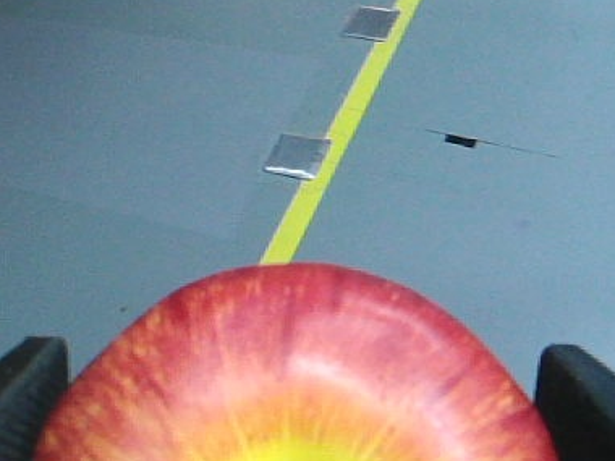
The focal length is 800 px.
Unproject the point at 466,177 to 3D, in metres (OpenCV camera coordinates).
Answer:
(0.312, -0.105, 1.567)

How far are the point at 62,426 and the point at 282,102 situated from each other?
1.72 metres

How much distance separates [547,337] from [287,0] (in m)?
1.13

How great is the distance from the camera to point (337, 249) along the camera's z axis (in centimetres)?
151.6

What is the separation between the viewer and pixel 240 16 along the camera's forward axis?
201.8cm

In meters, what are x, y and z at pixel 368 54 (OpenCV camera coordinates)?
(0.141, -0.410, 1.843)

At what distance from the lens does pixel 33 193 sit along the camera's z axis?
1.75m

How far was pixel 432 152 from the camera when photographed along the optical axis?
5.319ft

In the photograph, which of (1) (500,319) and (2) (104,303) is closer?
(1) (500,319)

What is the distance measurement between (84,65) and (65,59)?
0.07 metres

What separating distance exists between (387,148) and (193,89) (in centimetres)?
51.5

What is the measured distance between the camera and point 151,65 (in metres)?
1.96

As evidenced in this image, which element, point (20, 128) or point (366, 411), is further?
point (20, 128)

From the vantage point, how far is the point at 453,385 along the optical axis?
0.345 ft

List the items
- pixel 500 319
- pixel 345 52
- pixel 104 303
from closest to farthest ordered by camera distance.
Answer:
1. pixel 500 319
2. pixel 104 303
3. pixel 345 52

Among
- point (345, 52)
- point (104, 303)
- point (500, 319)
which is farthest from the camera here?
point (345, 52)

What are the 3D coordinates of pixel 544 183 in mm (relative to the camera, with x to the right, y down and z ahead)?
(450, -90, 1521)

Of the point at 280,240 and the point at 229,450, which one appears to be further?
the point at 280,240

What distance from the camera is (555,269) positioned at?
1404mm

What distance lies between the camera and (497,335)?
1.34 meters

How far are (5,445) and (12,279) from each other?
1.61 meters

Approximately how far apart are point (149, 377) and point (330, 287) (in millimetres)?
27

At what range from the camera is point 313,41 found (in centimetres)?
190.7
